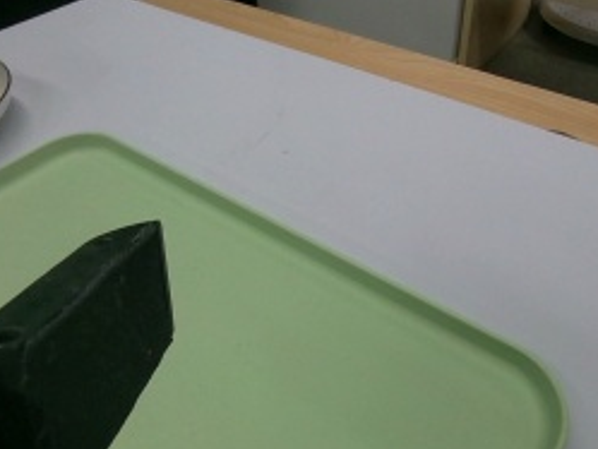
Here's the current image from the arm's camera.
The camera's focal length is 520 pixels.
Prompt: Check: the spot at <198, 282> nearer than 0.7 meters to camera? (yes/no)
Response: yes

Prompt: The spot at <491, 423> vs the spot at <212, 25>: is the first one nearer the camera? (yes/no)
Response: yes

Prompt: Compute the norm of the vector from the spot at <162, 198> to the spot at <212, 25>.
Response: 0.28 meters

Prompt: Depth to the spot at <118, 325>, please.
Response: 0.08 meters

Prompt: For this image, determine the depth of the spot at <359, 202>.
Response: 0.34 meters

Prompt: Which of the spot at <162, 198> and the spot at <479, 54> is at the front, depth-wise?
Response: the spot at <162, 198>

